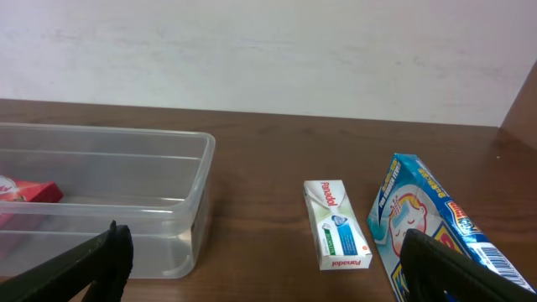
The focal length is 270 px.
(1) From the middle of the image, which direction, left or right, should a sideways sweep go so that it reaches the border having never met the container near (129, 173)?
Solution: Right
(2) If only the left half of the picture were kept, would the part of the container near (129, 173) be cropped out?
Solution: No
